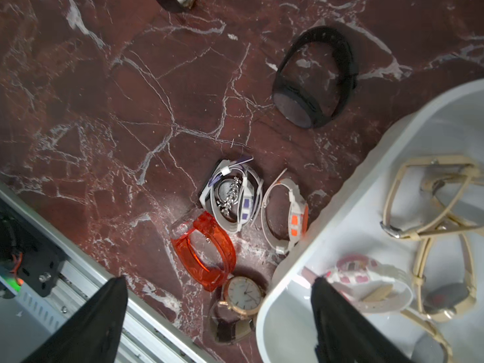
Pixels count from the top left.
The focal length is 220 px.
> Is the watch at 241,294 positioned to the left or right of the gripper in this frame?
right
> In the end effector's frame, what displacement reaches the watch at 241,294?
right by 0.025 m, down by 0.121 m and forward by 0.081 m
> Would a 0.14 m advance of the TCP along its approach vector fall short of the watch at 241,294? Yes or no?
no
